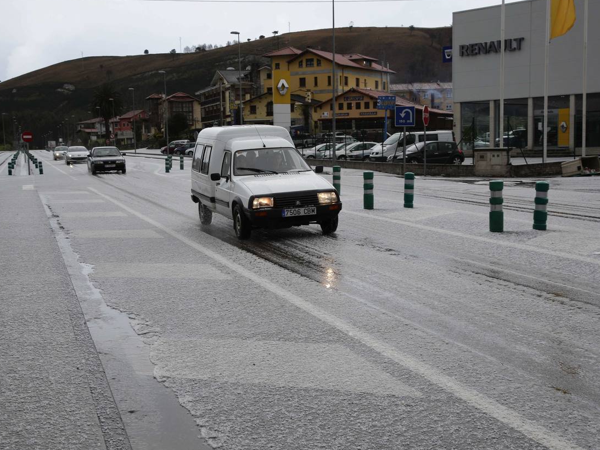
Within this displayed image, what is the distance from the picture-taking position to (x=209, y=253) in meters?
10.5

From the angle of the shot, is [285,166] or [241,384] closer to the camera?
[241,384]

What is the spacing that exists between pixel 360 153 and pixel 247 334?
41.9 metres

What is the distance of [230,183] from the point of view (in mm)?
12352

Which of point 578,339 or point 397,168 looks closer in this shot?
point 578,339

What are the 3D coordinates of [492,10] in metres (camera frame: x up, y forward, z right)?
(14.00, 45.91, 12.55)

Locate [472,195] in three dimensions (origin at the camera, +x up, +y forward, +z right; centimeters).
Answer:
(84, 2013, 495)

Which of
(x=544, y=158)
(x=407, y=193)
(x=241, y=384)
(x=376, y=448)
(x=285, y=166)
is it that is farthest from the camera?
(x=544, y=158)

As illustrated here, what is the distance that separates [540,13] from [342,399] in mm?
43838

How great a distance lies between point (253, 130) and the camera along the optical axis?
13709mm

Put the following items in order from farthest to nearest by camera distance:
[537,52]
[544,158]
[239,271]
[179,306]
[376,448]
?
[537,52] → [544,158] → [239,271] → [179,306] → [376,448]

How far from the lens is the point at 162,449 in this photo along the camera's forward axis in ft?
12.4

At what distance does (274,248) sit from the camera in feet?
35.7

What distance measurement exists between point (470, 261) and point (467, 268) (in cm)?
54

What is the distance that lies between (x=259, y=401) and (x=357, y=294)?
317cm

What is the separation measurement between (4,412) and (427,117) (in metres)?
27.3

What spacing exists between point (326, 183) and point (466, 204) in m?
6.41

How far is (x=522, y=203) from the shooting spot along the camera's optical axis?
17256mm

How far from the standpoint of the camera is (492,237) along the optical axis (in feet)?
37.7

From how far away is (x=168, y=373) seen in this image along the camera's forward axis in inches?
197

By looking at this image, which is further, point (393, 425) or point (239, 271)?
point (239, 271)

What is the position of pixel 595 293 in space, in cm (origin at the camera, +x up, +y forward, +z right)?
(-72, 732, 308)

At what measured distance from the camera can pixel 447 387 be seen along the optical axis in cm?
459
